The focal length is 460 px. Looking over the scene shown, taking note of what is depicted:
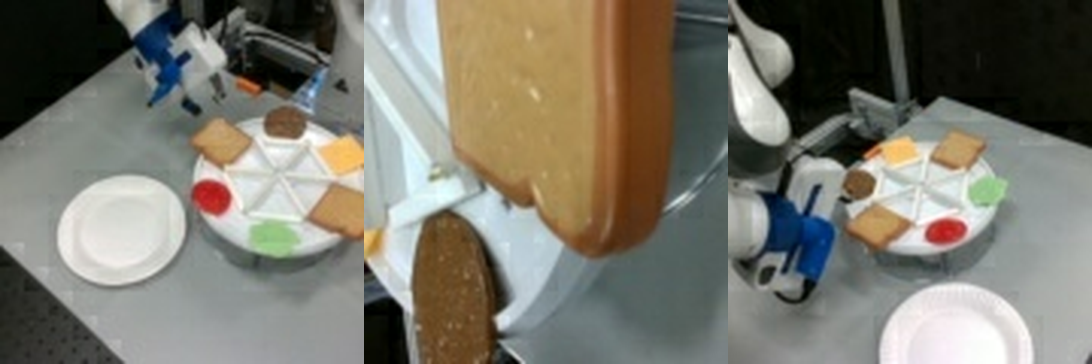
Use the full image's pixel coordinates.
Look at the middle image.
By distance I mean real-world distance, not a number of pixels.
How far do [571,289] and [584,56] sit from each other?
0.078m

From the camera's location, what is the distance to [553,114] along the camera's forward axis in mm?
83

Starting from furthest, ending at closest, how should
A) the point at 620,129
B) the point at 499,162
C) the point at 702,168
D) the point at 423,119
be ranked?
the point at 702,168 > the point at 423,119 > the point at 499,162 > the point at 620,129

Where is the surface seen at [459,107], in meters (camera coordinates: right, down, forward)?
(-0.028, -0.024, 0.126)

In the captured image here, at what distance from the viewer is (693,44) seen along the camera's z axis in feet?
0.564

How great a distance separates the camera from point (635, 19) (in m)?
0.066

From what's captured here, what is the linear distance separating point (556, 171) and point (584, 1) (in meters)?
0.030

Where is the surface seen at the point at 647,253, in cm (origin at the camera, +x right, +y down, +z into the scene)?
(4.3, 2.8, 22.6)

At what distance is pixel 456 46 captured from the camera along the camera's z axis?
0.119m

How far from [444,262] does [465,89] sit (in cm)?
8.5

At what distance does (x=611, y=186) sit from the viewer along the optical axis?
74 millimetres

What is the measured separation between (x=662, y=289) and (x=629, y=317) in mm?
31

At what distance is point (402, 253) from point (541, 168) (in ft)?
0.559

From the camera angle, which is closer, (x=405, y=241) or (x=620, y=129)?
(x=620, y=129)

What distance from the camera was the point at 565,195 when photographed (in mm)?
84

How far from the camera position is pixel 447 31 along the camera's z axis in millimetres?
123

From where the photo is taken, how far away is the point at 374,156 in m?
0.200

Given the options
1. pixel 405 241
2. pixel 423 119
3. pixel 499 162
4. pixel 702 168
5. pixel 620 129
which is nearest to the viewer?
pixel 620 129

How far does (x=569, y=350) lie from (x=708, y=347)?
0.109m

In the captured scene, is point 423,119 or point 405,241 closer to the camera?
point 423,119

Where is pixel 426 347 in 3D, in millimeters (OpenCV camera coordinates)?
(-58, 65, 200)

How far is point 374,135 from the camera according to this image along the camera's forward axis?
0.197 m

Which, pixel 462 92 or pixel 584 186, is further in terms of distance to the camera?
pixel 462 92
